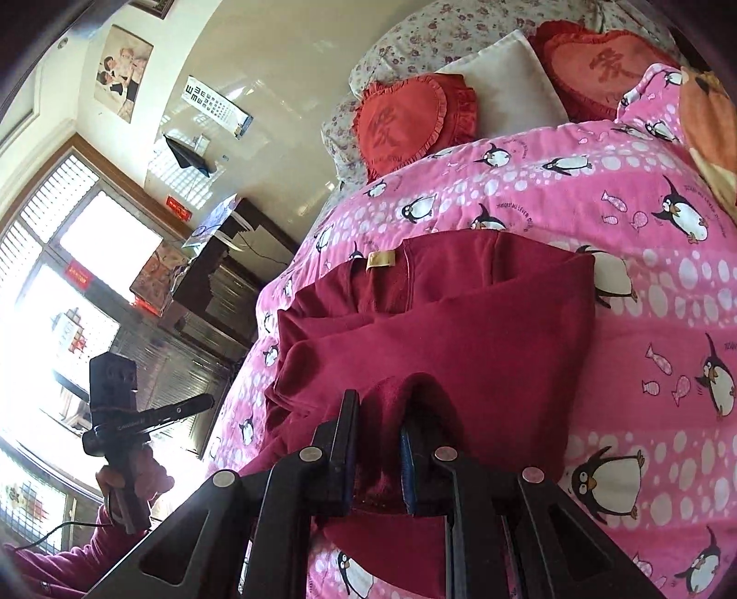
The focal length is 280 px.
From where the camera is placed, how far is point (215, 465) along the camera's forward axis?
41.4 centimetres

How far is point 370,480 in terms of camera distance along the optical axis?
0.095 m

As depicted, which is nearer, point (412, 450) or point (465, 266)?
point (412, 450)

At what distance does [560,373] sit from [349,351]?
0.726 ft

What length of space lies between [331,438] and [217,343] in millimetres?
2377

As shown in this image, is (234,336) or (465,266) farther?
(234,336)

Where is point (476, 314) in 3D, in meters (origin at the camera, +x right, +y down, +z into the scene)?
(0.075, -0.009, 0.192)

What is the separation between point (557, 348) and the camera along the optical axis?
146 millimetres

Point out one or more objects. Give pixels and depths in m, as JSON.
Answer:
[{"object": "garment", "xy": [460, 332], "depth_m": 0.200}]

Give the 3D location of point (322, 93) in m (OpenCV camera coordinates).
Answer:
(-0.213, -1.025, 0.921)

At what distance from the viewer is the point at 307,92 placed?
0.927 metres

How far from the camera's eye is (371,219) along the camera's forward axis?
0.382 metres

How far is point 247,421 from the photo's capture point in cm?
42.6

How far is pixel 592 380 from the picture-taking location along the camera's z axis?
13.8 centimetres

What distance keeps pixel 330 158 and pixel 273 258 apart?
1.057m

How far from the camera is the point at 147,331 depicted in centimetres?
179.7

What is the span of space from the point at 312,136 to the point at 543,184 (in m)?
1.322

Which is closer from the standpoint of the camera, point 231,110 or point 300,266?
point 300,266
